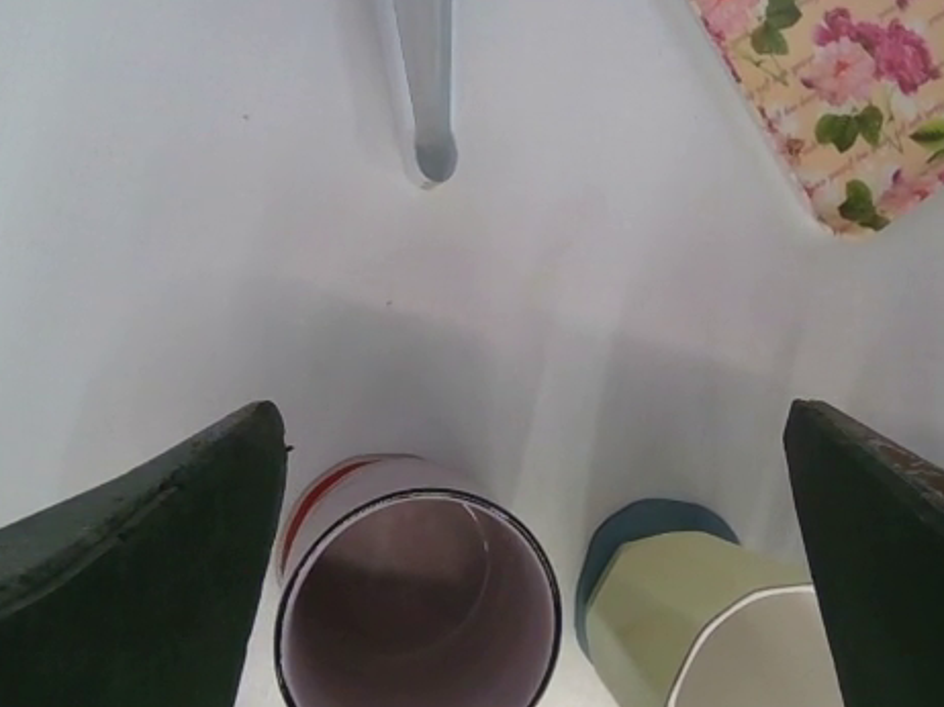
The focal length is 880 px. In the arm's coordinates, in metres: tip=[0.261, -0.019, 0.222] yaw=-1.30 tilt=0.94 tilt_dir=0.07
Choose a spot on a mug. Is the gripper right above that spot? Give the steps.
Mug: at (417, 614)
Spot straight below the gripper: (403, 373)
Offset right in the picture ~ 0.005 m
Offset up in the picture ~ -0.095 m
Picture right, in the arm's axes = (cos(yaw), sin(yaw)) = (cos(-1.30), sin(-1.30)) = (0.267, -0.964)
Picture up, in the arm's axes = (-sin(yaw), cos(yaw)) = (0.964, 0.267)
Move = offset right * picture right + offset up * picture up = 0.005 * (0.267, -0.964) + (-0.095) * (0.964, 0.267) = (-0.090, -0.030) m
Target = tip + move = (0.261, -0.019) + (-0.090, -0.030) = (0.171, -0.049) m
Distance to move = sqrt((-0.090)**2 + (-0.030)**2) = 0.095 m
Lined up (within 0.02 m)? 0.095 >= 0.02, so no
